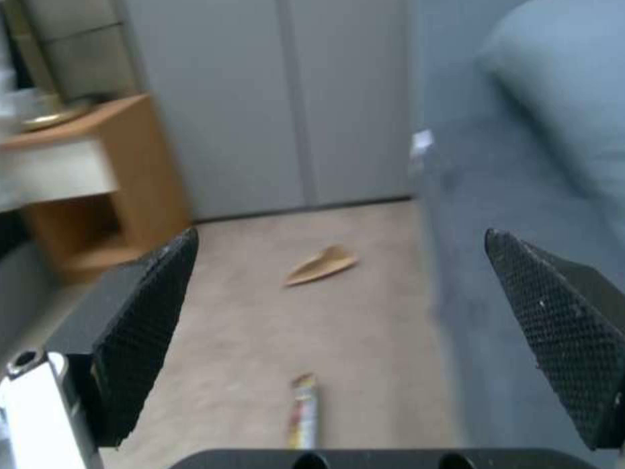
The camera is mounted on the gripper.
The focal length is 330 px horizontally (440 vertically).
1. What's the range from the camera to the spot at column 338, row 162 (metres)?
~1.342 metres
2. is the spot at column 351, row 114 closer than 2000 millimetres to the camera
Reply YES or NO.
YES
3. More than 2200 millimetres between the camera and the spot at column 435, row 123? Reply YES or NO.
NO
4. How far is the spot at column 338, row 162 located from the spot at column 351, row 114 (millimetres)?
~162 millimetres
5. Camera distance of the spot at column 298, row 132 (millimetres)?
~1304 millimetres
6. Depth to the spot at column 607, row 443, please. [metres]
~0.076 metres
